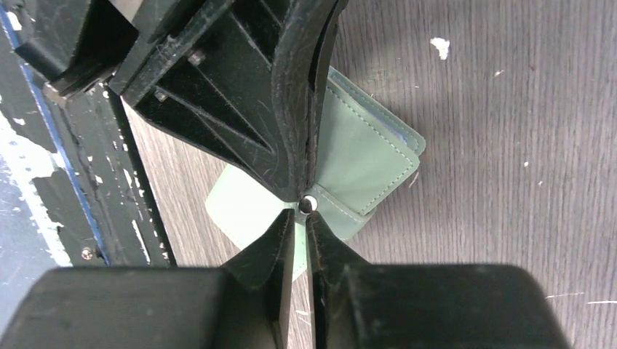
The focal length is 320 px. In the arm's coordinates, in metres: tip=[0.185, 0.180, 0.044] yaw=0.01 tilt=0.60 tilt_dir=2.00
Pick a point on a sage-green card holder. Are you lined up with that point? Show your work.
Sage-green card holder: at (371, 147)
Where the gripper would land if lowered vertically: (316, 189)
Offset right in the image: about 0.031 m
Offset up in the image: about 0.034 m
Image right, in the arm's axes = (cos(yaw), sin(yaw)) = (cos(0.01), sin(0.01)) = (1.000, 0.010)
Image up, in the arm's axes = (-sin(yaw), cos(yaw)) = (-0.010, 1.000)
Move = offset right * image right + offset up * image up = 0.031 * (1.000, 0.010) + 0.034 * (-0.010, 1.000) = (0.031, 0.034) m
New position = tip + move = (0.185, 0.180) + (0.031, 0.034) = (0.216, 0.214) m
Length of the move = sqrt(0.031^2 + 0.034^2) = 0.046 m
Lined up (within 0.02 m)? 0.046 >= 0.02, so no
